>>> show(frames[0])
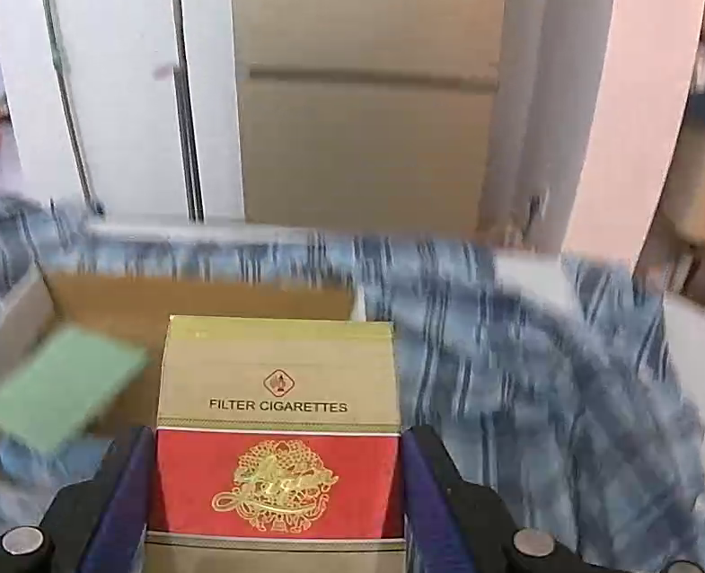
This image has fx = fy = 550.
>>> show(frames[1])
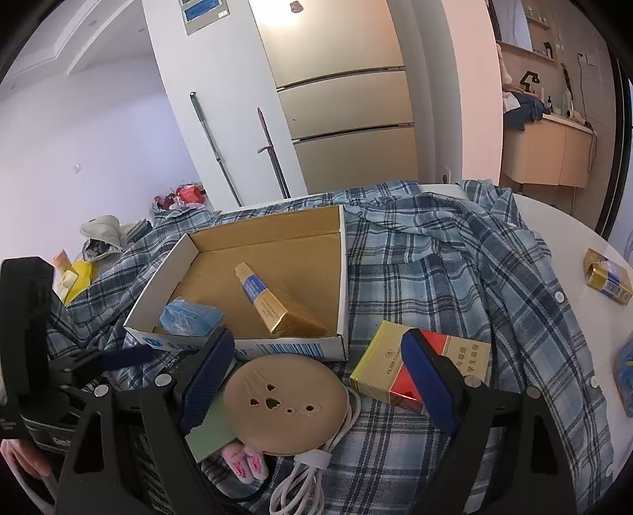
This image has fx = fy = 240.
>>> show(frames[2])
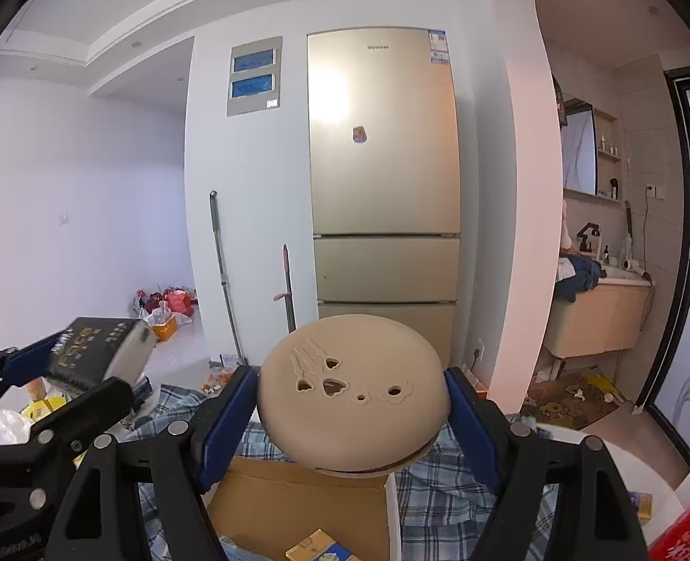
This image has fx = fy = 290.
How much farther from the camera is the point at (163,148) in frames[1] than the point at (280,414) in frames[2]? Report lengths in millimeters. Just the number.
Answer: 2435
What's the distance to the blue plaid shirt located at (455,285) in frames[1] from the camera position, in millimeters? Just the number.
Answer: 206
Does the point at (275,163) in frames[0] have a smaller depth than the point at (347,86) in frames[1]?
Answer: No.
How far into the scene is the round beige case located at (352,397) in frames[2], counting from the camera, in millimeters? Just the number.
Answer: 98
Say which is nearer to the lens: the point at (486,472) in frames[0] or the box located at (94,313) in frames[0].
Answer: point at (486,472) in frames[0]
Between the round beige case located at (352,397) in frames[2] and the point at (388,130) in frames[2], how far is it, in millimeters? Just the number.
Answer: 972
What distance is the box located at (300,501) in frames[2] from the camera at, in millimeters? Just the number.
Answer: 285
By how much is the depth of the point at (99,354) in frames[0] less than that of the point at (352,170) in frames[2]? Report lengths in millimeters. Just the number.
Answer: 625
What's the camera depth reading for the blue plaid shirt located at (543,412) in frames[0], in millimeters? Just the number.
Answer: 339
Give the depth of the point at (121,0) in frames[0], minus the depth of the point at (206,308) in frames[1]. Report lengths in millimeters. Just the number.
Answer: 1146
